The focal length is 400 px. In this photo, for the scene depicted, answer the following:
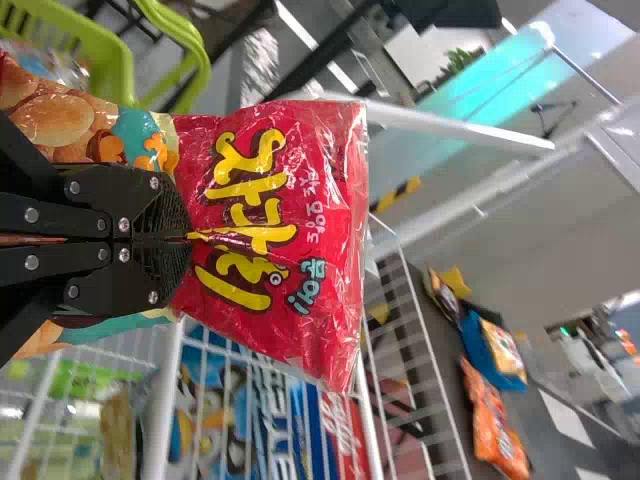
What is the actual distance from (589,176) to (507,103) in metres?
0.556

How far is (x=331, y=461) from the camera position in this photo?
1.313 ft

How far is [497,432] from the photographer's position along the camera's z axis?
1.066 meters

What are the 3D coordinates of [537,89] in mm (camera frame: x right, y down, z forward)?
(939, -656, 1724)

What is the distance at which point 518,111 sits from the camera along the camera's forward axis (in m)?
1.747

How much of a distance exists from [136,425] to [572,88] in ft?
6.191

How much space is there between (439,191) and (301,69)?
900 millimetres

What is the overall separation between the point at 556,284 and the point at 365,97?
1.215 metres

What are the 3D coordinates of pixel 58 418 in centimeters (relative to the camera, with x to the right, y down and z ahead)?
(-44.3, 30.2, 65.1)

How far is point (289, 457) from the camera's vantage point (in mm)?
391

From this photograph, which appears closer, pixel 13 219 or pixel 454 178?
pixel 13 219

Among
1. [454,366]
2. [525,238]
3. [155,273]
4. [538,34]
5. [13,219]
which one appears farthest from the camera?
[538,34]

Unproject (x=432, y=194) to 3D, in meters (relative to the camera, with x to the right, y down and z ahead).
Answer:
(0.536, -0.215, 1.960)

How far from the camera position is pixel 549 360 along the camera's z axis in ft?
17.834

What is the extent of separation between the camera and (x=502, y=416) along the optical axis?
117.4 cm

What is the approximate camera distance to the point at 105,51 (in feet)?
1.305

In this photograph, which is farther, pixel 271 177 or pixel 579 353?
pixel 579 353

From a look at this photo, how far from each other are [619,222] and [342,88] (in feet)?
13.139

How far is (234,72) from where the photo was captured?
2819 mm

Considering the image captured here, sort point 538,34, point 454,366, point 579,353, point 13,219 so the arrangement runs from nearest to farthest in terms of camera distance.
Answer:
1. point 13,219
2. point 454,366
3. point 538,34
4. point 579,353

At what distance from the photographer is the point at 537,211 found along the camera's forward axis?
151.0 centimetres

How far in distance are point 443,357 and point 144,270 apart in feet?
3.895

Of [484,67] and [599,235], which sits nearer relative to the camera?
[599,235]
